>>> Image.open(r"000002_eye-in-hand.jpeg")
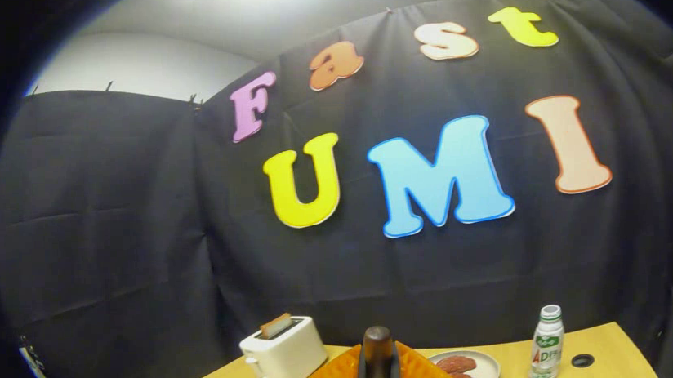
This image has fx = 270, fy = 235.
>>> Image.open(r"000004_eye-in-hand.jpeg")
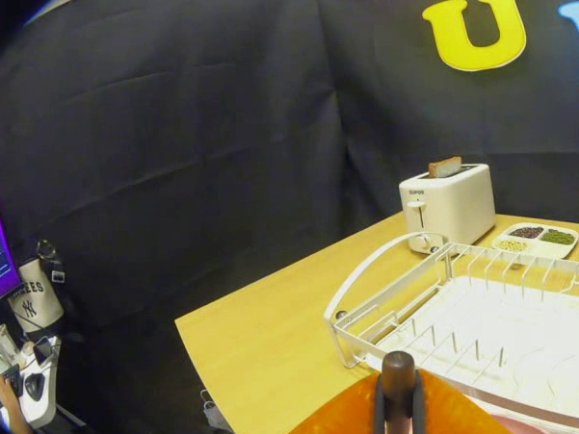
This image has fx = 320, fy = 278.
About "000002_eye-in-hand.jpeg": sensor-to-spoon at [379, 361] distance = 9.5 centimeters
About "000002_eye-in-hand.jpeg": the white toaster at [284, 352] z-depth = 51.0 centimeters
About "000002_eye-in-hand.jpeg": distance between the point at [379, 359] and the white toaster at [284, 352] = 56.0 centimeters
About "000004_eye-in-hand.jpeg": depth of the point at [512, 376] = 19.7 centimeters
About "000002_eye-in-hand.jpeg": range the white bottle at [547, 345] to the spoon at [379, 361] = 40.1 centimeters
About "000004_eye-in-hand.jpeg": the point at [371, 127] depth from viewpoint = 101.7 centimeters
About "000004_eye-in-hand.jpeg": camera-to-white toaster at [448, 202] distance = 50.4 centimeters
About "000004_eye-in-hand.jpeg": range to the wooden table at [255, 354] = 39.0 centimeters
